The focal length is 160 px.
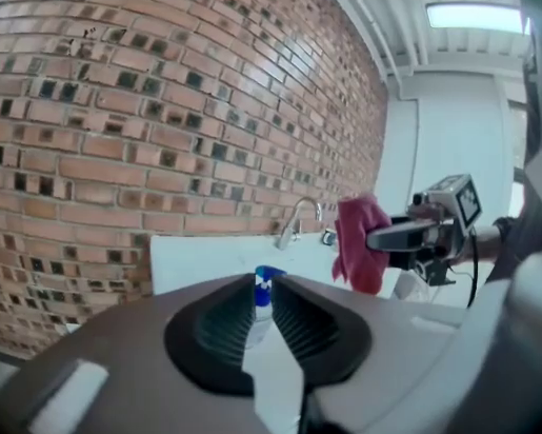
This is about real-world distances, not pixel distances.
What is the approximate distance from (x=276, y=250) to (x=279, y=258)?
0.047 m

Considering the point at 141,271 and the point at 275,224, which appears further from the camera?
the point at 275,224

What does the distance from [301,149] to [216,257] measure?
57.2 cm

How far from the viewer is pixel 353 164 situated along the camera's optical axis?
1.059 m

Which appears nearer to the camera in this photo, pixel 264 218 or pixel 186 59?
pixel 186 59

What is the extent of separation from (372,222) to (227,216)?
462 mm

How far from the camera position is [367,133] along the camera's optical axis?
110.9 cm

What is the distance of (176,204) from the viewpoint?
0.427 metres

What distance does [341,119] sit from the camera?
32.07 inches

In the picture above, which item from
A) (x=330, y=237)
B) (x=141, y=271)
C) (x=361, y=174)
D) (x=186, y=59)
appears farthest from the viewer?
(x=361, y=174)

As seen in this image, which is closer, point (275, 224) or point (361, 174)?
point (275, 224)

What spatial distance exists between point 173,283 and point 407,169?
2.013 meters

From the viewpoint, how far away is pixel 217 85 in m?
0.370

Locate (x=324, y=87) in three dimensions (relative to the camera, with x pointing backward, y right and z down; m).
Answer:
(-0.647, 0.288, -0.660)

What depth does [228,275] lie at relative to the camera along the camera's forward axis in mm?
456

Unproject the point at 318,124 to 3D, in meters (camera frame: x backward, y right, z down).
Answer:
(-0.700, 0.242, -0.456)

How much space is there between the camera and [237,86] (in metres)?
0.406

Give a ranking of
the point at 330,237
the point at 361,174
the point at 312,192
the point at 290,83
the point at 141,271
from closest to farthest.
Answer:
the point at 141,271
the point at 290,83
the point at 312,192
the point at 330,237
the point at 361,174

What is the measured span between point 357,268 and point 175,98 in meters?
0.550

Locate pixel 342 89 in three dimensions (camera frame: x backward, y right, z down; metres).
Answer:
(-0.743, 0.448, -0.765)

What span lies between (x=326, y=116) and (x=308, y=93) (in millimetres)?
179

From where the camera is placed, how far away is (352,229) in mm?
195

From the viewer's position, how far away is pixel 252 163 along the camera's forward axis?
1.782 feet
